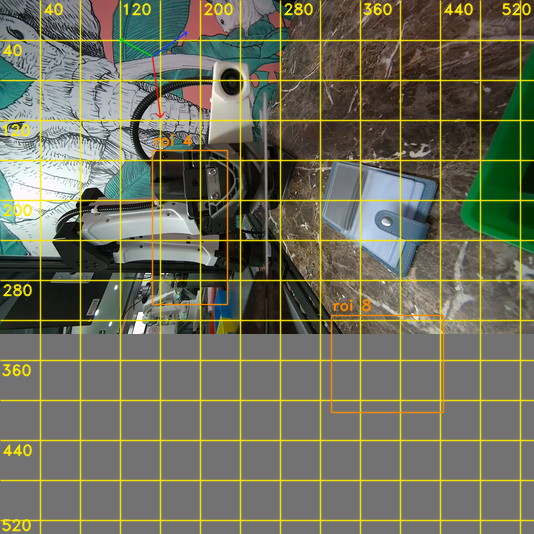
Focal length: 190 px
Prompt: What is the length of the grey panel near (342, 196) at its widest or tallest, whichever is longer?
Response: 94 mm.

